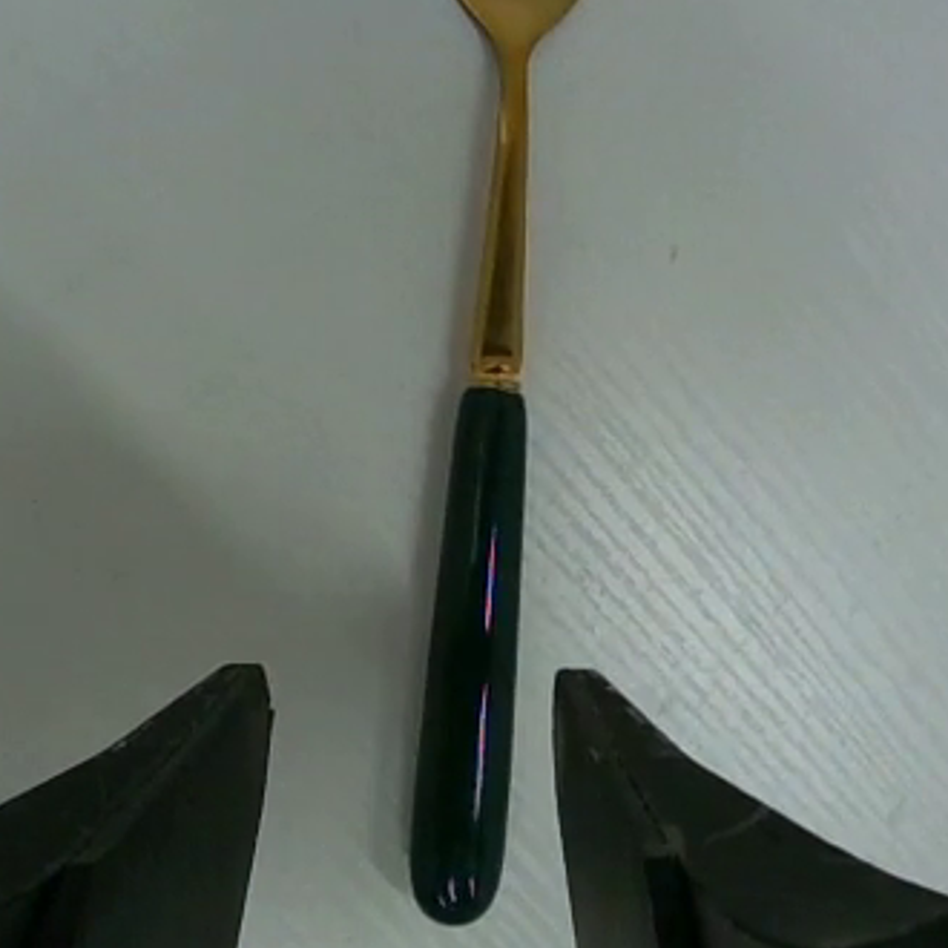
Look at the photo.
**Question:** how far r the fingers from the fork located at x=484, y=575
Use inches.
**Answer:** 1.0 in

